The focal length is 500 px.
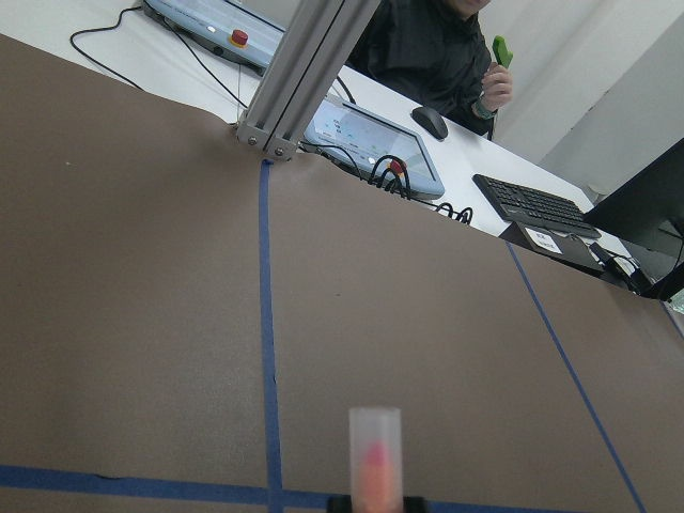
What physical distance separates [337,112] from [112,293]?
688 millimetres

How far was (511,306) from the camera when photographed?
625mm

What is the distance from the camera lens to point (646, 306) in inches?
34.69

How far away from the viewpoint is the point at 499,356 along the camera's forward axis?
53.5 centimetres

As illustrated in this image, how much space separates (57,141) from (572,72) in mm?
2300

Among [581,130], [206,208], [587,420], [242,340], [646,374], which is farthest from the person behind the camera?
[581,130]

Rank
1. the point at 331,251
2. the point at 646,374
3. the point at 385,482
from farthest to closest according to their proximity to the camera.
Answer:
the point at 646,374
the point at 331,251
the point at 385,482

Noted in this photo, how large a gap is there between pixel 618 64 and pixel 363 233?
198.9 cm

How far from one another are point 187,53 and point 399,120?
0.519 meters

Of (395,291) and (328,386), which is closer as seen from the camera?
(328,386)

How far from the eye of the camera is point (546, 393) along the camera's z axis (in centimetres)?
53.5

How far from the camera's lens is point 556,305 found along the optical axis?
691 mm

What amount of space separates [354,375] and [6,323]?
0.800ft

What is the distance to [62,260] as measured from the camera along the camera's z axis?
33.7 cm

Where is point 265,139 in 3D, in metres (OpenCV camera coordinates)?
(-0.084, -0.131, 0.543)

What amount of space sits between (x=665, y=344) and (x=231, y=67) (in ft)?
2.895

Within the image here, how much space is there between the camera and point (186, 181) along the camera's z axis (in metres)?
0.458

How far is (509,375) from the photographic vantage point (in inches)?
20.50

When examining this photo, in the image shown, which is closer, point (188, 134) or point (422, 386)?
point (422, 386)

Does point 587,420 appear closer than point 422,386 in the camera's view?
No

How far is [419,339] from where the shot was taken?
1.586ft

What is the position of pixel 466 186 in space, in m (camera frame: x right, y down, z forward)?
(0.279, -0.162, 1.112)

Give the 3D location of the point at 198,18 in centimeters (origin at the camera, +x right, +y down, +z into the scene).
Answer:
(-26.2, -43.7, 90.1)
